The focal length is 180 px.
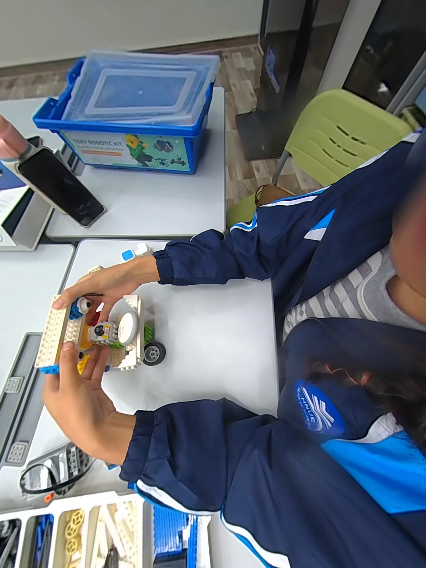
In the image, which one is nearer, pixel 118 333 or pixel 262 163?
pixel 118 333

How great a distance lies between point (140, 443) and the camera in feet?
0.724

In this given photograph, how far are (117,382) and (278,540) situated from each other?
309mm

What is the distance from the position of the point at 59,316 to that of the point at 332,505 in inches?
14.78

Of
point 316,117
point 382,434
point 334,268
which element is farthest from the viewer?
point 316,117

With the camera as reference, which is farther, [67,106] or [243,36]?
[243,36]

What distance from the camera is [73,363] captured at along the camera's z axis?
0.772ft

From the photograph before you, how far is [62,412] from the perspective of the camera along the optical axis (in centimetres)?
21.5

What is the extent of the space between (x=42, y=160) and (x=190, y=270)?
15.29 inches

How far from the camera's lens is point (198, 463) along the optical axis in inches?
8.69

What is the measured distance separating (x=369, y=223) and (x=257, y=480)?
1.058 ft

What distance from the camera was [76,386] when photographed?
0.749ft

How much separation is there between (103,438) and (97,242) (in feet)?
1.379

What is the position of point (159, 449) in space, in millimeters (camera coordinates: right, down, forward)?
(-65, 203, 219)

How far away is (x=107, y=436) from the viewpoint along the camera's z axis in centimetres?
21.5

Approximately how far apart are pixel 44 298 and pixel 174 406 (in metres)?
0.398

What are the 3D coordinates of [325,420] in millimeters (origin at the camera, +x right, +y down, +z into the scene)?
(131, 160, 210)

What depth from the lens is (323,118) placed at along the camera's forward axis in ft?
2.326

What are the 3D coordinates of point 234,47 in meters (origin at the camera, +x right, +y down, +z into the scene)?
(0.183, -2.020, 1.536)

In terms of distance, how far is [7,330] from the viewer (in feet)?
1.306

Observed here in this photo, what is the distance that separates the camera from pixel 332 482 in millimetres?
162

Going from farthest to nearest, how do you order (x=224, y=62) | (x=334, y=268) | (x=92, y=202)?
(x=224, y=62) > (x=92, y=202) > (x=334, y=268)
